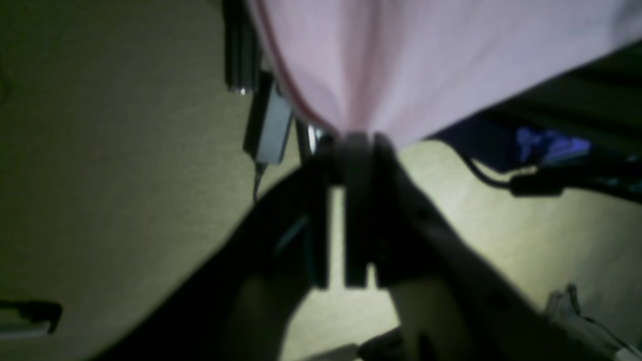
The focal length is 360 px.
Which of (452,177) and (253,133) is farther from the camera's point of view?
(452,177)

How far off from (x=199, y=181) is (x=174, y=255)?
0.733 ft

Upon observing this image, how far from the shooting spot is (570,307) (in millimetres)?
1721

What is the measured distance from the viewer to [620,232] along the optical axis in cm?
169.7

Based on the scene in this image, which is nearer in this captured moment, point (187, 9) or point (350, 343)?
point (187, 9)

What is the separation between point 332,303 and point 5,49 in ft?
3.45

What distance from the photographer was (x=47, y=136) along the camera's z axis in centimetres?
81.3

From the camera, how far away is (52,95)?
790 mm

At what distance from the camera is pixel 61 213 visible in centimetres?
87.6

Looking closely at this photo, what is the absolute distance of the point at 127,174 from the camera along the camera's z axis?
2.906 feet

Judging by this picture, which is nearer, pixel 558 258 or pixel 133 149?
pixel 133 149

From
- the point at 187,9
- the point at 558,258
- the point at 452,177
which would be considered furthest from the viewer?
the point at 558,258

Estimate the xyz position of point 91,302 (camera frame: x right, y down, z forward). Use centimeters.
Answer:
(-58.7, 31.5, 97.3)

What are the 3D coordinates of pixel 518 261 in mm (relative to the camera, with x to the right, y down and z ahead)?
(868, 355, 1508)

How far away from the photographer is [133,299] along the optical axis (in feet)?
3.30

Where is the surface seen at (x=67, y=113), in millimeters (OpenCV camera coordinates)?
(-527, -139, 809)

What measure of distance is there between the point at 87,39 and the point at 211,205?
44.2cm

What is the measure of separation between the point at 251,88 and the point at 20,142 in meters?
0.49

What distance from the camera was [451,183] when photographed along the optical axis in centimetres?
122.0

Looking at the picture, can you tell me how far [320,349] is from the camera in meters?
1.30

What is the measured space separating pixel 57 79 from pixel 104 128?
0.12 meters

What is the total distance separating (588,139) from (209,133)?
81.2 centimetres

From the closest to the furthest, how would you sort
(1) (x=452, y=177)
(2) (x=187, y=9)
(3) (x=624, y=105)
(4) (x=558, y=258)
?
1. (3) (x=624, y=105)
2. (2) (x=187, y=9)
3. (1) (x=452, y=177)
4. (4) (x=558, y=258)
